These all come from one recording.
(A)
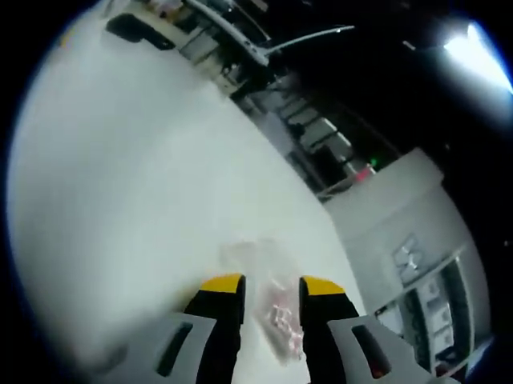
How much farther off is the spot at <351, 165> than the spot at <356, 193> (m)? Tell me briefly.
0.67 m.
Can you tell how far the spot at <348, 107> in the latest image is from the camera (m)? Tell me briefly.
3.33 m, roughly.
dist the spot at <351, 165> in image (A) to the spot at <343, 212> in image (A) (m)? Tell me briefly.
Just about 1.20 m.
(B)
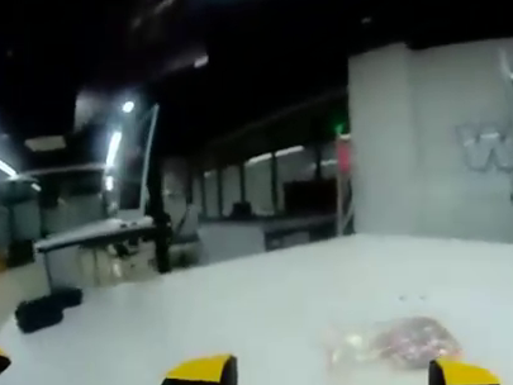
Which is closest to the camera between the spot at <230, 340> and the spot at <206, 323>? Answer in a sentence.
The spot at <230, 340> is closer to the camera.
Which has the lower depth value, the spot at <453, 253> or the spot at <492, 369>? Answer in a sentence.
The spot at <492, 369> sits closer.
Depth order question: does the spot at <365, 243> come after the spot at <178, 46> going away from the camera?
Yes.
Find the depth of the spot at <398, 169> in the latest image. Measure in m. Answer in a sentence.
It's about 2.32 m away.
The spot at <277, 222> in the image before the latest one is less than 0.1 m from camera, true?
No.
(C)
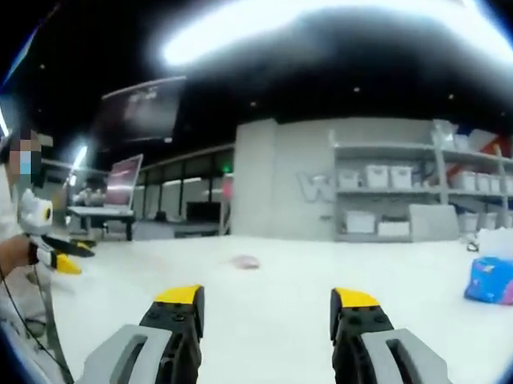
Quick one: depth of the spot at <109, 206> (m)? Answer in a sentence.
Its depth is about 0.73 m.
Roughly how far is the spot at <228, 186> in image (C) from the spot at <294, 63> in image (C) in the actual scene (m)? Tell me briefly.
Just about 2.21 m.
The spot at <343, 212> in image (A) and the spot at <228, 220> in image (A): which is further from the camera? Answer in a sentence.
It would be the spot at <343, 212> in image (A).
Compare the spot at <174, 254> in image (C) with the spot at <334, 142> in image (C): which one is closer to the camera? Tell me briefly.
Going with the spot at <174, 254> in image (C).
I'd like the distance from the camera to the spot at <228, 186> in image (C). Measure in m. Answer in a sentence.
The depth is 3.14 m.
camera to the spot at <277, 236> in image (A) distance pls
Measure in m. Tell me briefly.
0.22 m, roughly.
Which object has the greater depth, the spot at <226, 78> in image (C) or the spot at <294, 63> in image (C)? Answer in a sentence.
I'd go with the spot at <226, 78> in image (C).
